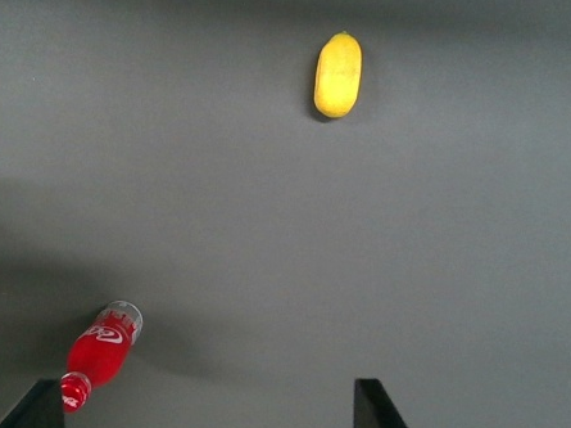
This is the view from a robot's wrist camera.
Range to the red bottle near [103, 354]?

18.8 inches

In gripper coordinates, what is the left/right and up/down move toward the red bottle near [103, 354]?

left: 4.7 inches, down: 4.6 inches

